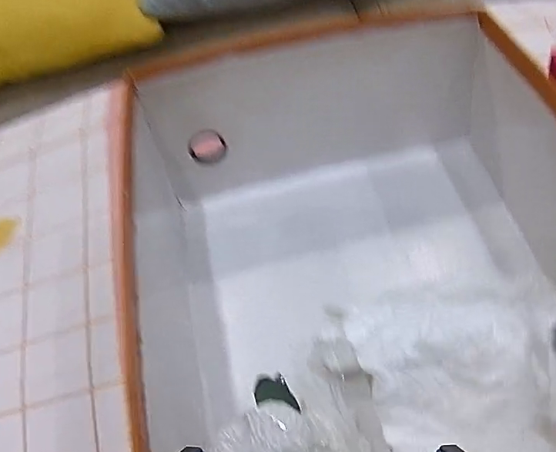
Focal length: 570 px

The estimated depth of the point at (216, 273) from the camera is 352 mm.
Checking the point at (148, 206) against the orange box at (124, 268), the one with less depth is the orange box at (124, 268).
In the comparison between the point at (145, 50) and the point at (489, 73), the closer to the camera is the point at (489, 73).
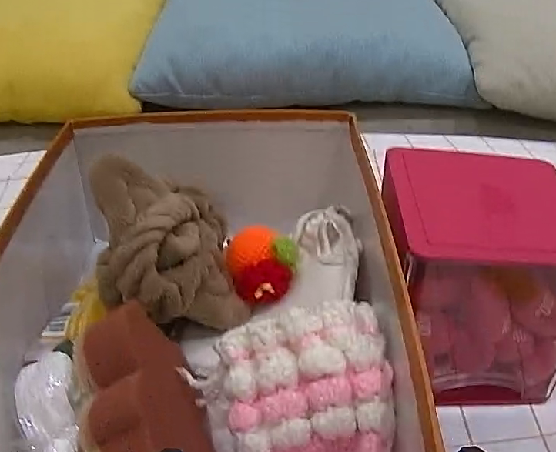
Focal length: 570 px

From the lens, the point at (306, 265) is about 376 mm away.
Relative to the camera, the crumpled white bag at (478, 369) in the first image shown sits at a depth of 233 mm.
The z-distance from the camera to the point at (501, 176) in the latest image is 339 mm.
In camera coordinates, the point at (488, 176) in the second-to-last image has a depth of 369 mm.
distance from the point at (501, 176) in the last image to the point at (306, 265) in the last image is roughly 138 mm
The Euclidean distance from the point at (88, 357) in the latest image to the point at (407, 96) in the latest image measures 544 mm.
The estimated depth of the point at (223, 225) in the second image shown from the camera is 401 mm.
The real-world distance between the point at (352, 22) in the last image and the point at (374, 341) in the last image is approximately 533 mm.
